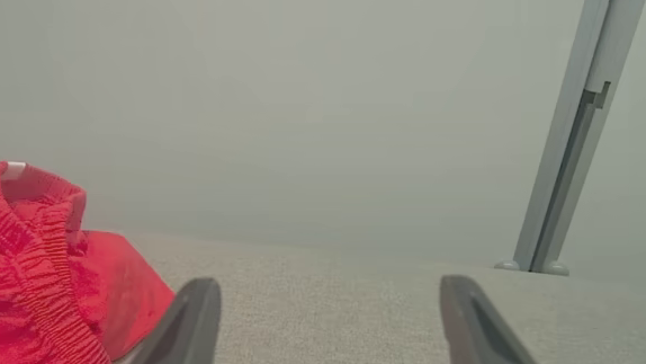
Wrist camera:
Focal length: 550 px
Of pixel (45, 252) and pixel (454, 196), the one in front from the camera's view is pixel (45, 252).
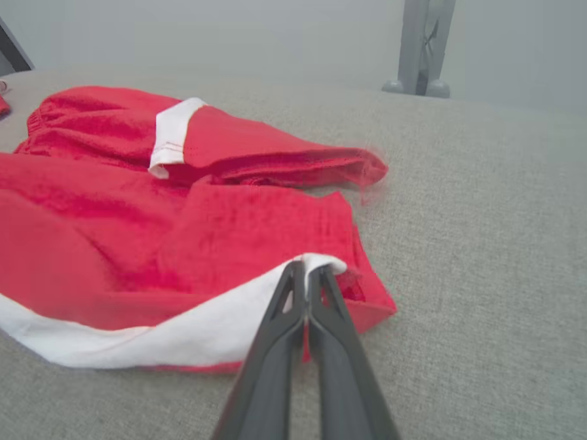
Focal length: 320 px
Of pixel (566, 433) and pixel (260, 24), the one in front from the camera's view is pixel (566, 433).
